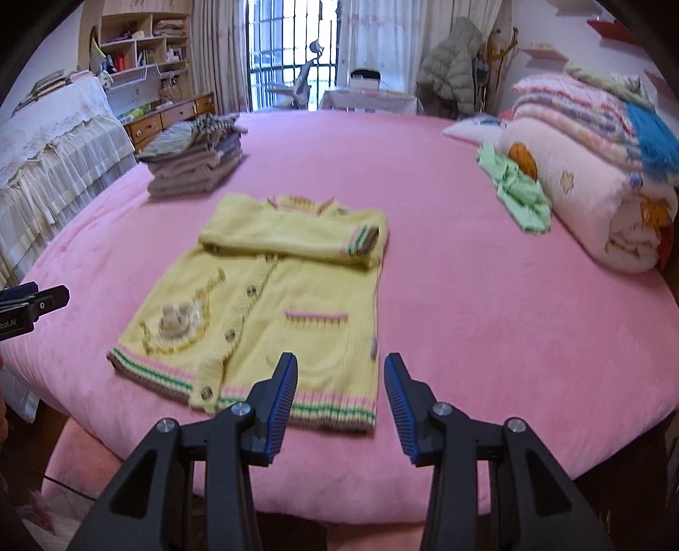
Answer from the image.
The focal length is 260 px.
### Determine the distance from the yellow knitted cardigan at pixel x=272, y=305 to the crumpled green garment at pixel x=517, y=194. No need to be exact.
717 millimeters.

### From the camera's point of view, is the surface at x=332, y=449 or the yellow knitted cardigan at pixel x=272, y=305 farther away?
The yellow knitted cardigan at pixel x=272, y=305.

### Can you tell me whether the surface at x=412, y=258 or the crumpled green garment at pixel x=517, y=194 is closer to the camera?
The surface at x=412, y=258.

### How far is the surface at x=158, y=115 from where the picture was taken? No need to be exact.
1220 millimeters.

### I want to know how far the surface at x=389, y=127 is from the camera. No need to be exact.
1010 millimeters.

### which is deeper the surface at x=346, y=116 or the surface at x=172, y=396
The surface at x=346, y=116.

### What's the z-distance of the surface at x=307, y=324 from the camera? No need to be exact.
286 millimeters.

